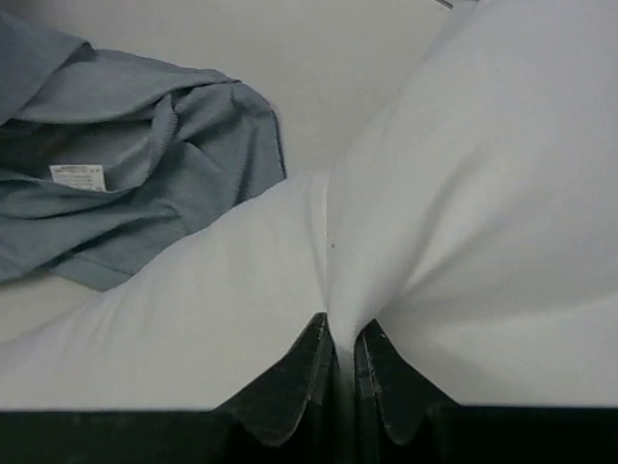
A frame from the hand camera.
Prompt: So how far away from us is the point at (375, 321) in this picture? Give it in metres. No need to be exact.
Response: 0.13 m.

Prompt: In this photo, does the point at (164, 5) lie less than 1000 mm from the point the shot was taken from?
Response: Yes.

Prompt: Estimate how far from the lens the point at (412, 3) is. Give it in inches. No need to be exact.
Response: 21 in.

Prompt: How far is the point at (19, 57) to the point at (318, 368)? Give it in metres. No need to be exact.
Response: 0.48 m.

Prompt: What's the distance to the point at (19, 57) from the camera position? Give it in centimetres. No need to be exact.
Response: 48 cm.

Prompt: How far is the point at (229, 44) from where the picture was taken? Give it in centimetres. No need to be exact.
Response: 54 cm.

